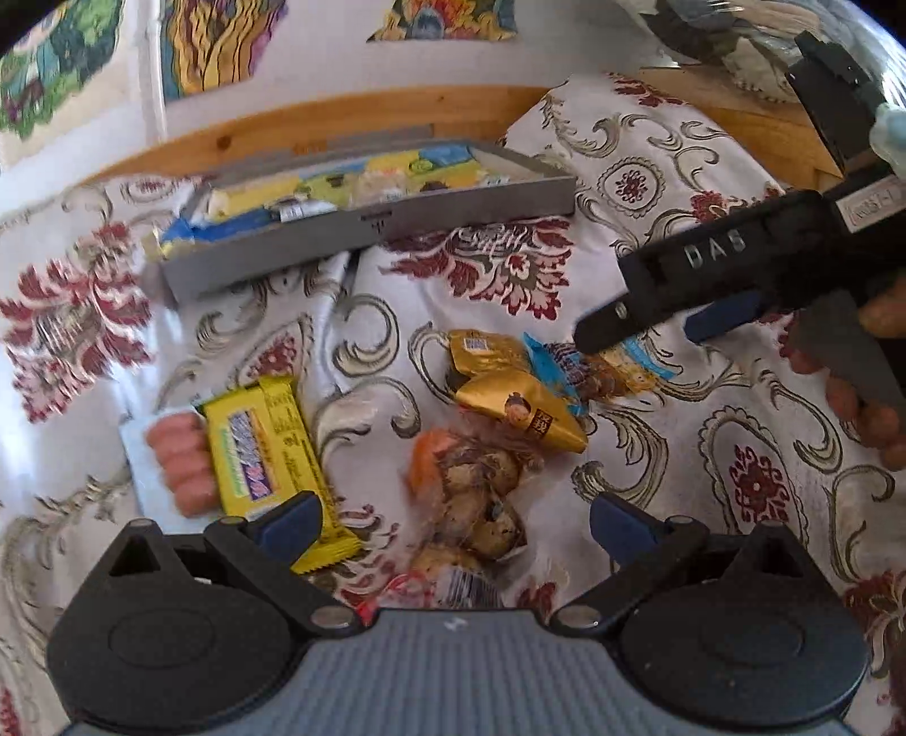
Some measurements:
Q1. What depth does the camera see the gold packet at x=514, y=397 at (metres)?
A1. 0.191 metres

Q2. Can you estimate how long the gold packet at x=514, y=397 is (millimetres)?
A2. 60 millimetres

